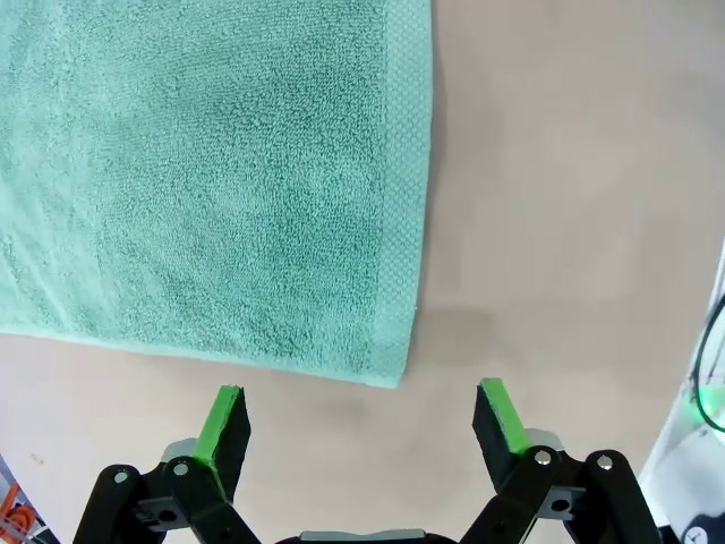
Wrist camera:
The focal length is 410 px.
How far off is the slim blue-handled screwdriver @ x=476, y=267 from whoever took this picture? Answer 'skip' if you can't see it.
skip
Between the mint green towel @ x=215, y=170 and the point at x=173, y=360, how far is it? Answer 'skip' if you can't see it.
That's roughly 4.1in.
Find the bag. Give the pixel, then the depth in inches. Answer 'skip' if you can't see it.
skip
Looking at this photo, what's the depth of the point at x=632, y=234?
It's roughly 5.8in from the lens.
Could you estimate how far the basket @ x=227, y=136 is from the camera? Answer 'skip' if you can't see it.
skip
